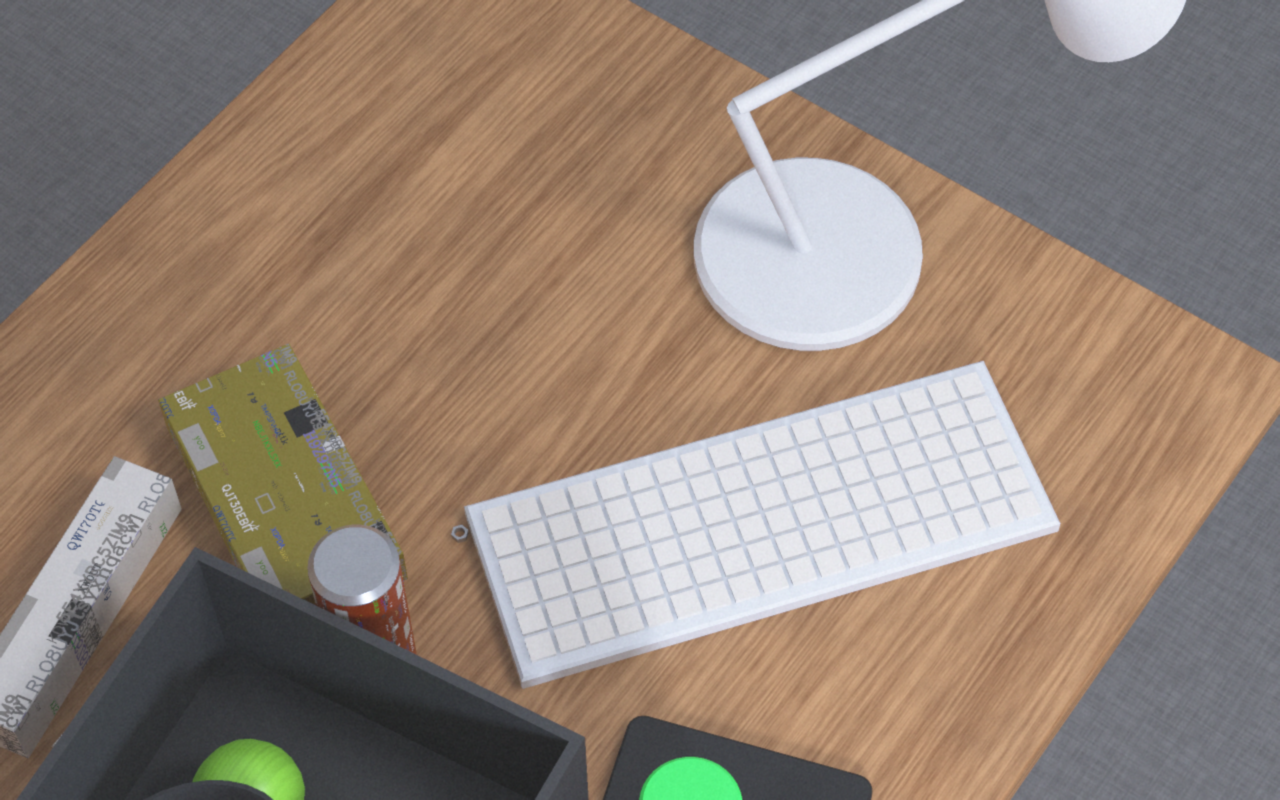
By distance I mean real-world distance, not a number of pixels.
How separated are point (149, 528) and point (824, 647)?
431 millimetres

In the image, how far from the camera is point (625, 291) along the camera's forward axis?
168.9 cm

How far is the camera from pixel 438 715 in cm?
145.3

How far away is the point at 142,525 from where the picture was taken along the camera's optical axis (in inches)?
60.97

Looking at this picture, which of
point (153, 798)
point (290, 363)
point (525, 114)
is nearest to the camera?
point (153, 798)

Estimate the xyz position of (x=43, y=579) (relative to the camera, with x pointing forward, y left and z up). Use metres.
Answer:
(1.528, 0.368, -0.111)

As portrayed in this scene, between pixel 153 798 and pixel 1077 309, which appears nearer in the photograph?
pixel 153 798

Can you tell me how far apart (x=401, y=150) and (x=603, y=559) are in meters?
0.37

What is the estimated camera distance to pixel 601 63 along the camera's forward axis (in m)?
1.79

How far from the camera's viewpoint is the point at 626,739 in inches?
59.25

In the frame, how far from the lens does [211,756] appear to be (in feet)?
4.74

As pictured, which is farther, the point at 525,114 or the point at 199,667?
the point at 525,114

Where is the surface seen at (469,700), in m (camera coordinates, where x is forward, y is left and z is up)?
(1.409, 0.097, -0.171)

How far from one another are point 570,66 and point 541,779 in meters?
0.58

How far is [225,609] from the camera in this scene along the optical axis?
1.49m

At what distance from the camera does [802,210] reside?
1.70 meters

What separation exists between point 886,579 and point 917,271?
0.23 m
